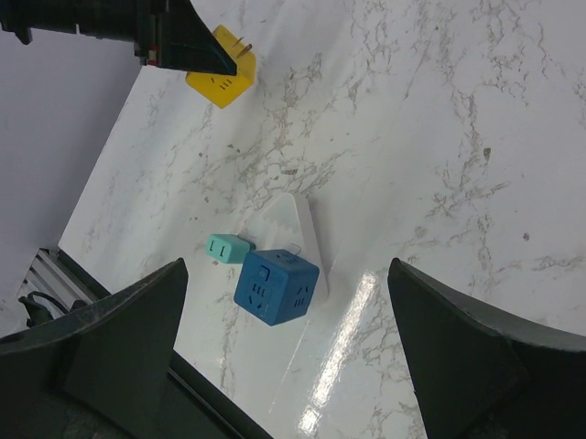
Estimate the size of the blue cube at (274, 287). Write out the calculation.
Physical size ~ 8.1 cm
Opposite edges: (264, 321), (286, 250)
Apparent size = sqrt((286 - 264)**2 + (321 - 250)**2) = 74 px
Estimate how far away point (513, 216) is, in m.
0.345
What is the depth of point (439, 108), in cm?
41.0
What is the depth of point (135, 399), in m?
0.101
